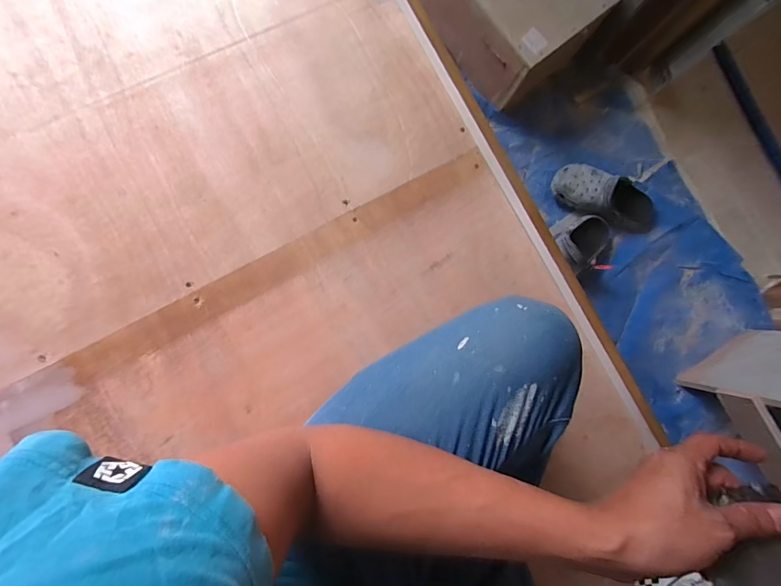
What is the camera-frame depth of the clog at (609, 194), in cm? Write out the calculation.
Edge pixels: (553, 175), (656, 216)
Real span across the line of sight ≈ 28.0 cm
Span in pixels = sqrt((656 - 553)^2 + (216 - 175)^2) = 111 px
Focal length ≈ 380 px
Distance = focal length * real span / span in pixels = 380 * 28.0 / 111 = 95.9 cm
